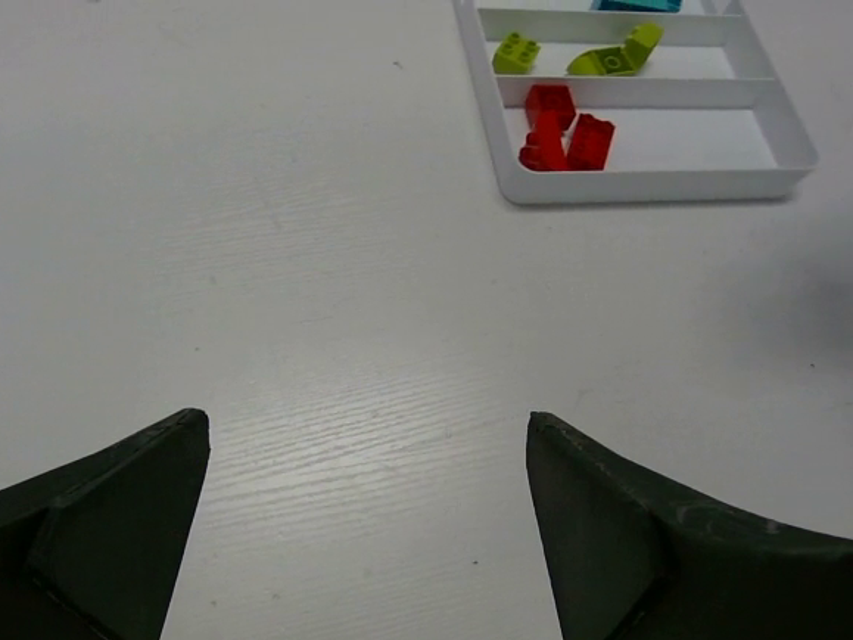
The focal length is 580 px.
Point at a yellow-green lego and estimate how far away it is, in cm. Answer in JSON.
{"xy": [516, 55], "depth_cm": 49.1}
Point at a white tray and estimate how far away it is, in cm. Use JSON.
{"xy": [709, 126], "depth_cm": 51.4}
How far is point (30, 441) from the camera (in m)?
0.345
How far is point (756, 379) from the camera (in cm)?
41.9
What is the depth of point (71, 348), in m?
0.370
